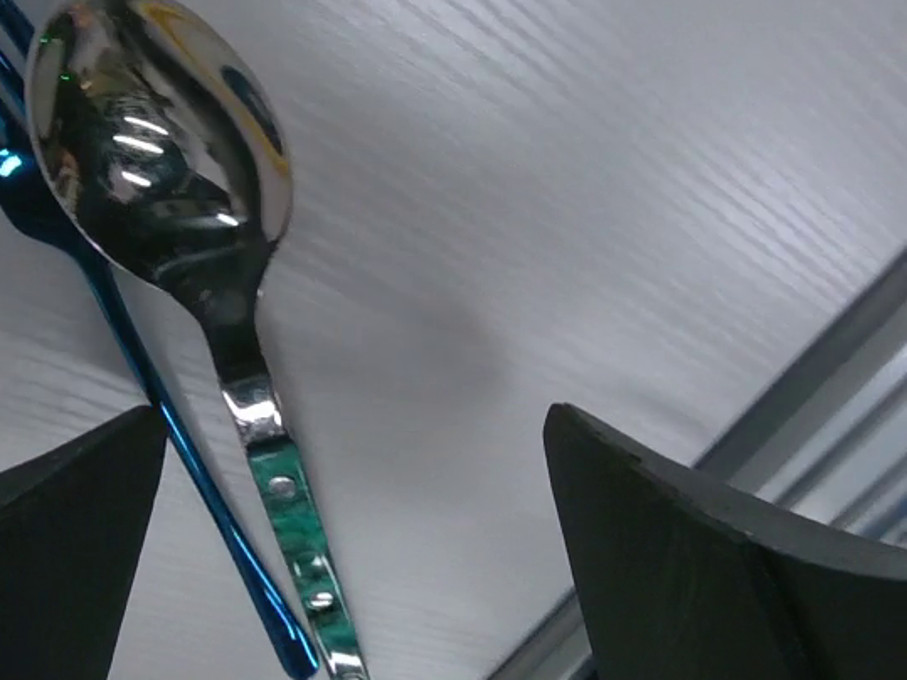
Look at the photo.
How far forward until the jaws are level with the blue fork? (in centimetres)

Approx. 2.1 centimetres

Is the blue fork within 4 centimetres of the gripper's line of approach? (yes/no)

No

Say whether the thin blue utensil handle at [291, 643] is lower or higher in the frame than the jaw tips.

Lower

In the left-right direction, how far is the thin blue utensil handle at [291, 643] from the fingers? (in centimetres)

Left by 2.0 centimetres

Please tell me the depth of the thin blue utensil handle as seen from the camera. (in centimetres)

Approx. 20.4 centimetres

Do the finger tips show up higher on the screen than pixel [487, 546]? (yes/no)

Yes

